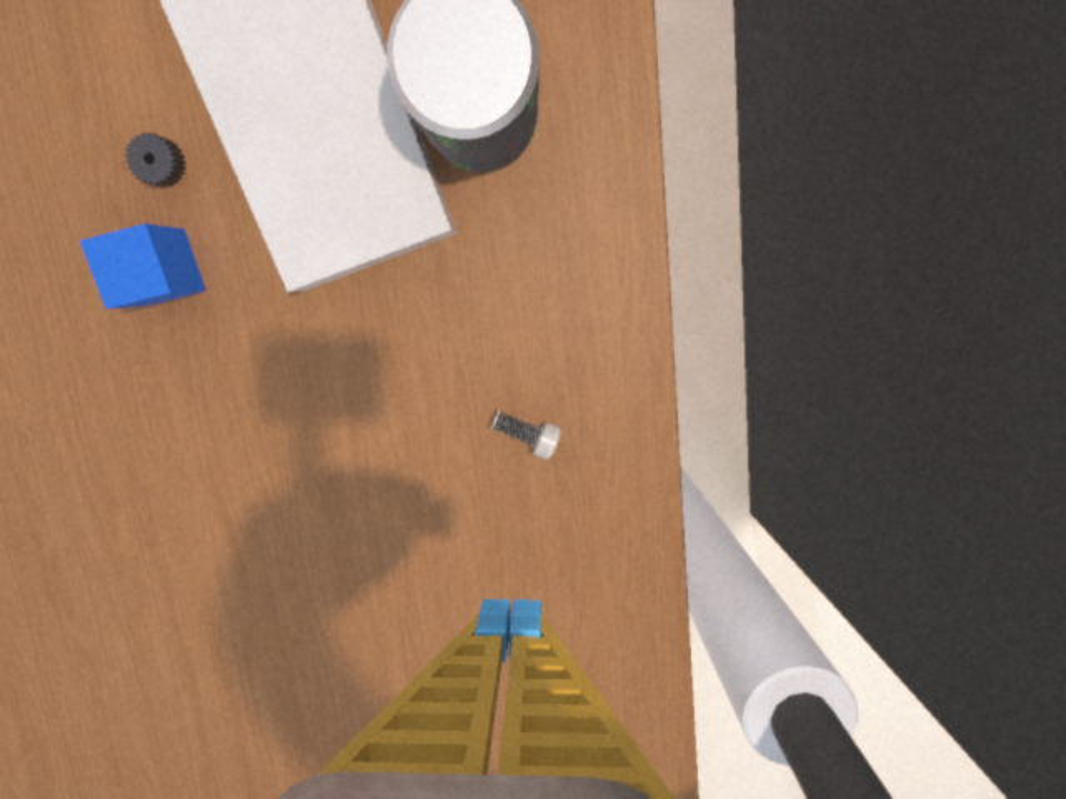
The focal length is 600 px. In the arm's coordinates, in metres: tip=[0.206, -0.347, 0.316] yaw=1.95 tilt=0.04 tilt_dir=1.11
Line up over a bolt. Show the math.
Bolt: pixel (528, 433)
Spot straight below the gripper: (525, 400)
Error right in the picture ≈ 0.003 m
Error up in the picture ≈ -0.020 m
Picture right, in the arm's axes = (cos(yaw), sin(yaw)) = (cos(1.95), sin(1.95)) = (-0.370, 0.929)
Picture up, in the arm's axes = (-sin(yaw), cos(yaw)) = (-0.929, -0.370)
Move = error right × picture right + error up × picture up = 0.003 × (-0.370, 0.929) + (-0.020) × (-0.929, -0.370) = (0.017, 0.010) m
New position = tip + move = (0.206, -0.347) + (0.017, 0.010) = (0.223, -0.337) m
Length of the move = √(0.017² + 0.010²) = 0.01972 m
Already lined up (within 0.02 m)? 0.01972 < 0.02, so yes
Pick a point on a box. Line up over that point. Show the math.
Box: pixel (313, 132)
Spot straight below the gripper: (525, 400)
Error right in the picture ≈ -0.129 m
Error up in the picture ≈ 0.174 m
Picture right, in the arm's axes = (cos(yaw), sin(yaw)) = (cos(1.95), sin(1.95)) = (-0.370, 0.929)
Picture up, in the arm's axes = (-sin(yaw), cos(yaw)) = (-0.929, -0.370)
Move = error right × picture right + error up × picture up = -0.129 × (-0.370, 0.929) + 0.174 × (-0.929, -0.370) = (-0.114, -0.184) m
New position = tip + move = (0.206, -0.347) + (-0.114, -0.184) = (0.092, -0.531) m
Length of the move = √((-0.114)² + (-0.184)²) = 0.216 m
Already lined up (within 0.02 m)? 0.216 ≥ 0.02, so no
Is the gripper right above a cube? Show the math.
Cube: pixel (142, 265)
Spot straight below the gripper: (525, 400)
Error right in the picture ≈ -0.238 m
Error up in the picture ≈ 0.094 m
Picture right, in the arm's axes = (cos(yaw), sin(yaw)) = (cos(1.95), sin(1.95)) = (-0.370, 0.929)
Picture up, in the arm's axes = (-sin(yaw), cos(yaw)) = (-0.929, -0.370)
Move = error right × picture right + error up × picture up = -0.238 × (-0.370, 0.929) + 0.094 × (-0.929, -0.370) = (0.001, -0.256) m
New position = tip + move = (0.206, -0.347) + (0.001, -0.256) = (0.207, -0.603) m
Length of the move = √(0.001² + (-0.256)²) = 0.256 m
Lined up (within 0.02 m)? 0.256 ≥ 0.02, so no
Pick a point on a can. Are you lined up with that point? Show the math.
Can: pixel (468, 77)
Spot straight below the gripper: (525, 400)
Error right in the picture ≈ -0.026 m
Error up in the picture ≈ 0.183 m
Picture right, in the arm's axes = (cos(yaw), sin(yaw)) = (cos(1.95), sin(1.95)) = (-0.370, 0.929)
Picture up, in the arm's axes = (-sin(yaw), cos(yaw)) = (-0.929, -0.370)
Move = error right × picture right + error up × picture up = -0.026 × (-0.370, 0.929) + 0.183 × (-0.929, -0.370) = (-0.160, -0.092) m
New position = tip + move = (0.206, -0.347) + (-0.160, -0.092) = (0.046, -0.439) m
Length of the move = √((-0.160)² + (-0.092)²) = 0.185 m
Lined up (within 0.02 m)? 0.185 ≥ 0.02, so no
